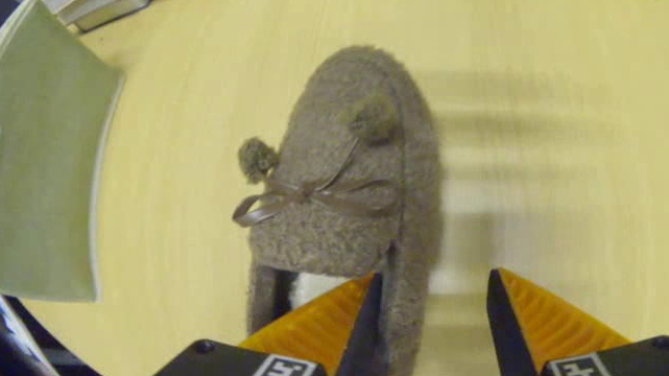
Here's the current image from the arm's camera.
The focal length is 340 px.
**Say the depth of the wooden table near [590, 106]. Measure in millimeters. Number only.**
180

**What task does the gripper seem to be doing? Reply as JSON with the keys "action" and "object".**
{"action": "grasping or about to grasp", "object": "grey-brown slipper"}

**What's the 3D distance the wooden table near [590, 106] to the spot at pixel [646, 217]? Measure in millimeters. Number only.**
105

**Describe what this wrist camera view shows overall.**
A fuzzy grey-brown slipper with a bow and two pom-poms lies on a pale wooden surface. Two orange and black gripper fingers reach in from the bottom, with the left one overlapping the slipper's opening. A flat pale green object sits at the left edge of the view.

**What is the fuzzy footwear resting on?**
A pale wooden surface

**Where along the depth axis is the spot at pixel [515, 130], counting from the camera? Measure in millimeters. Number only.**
191

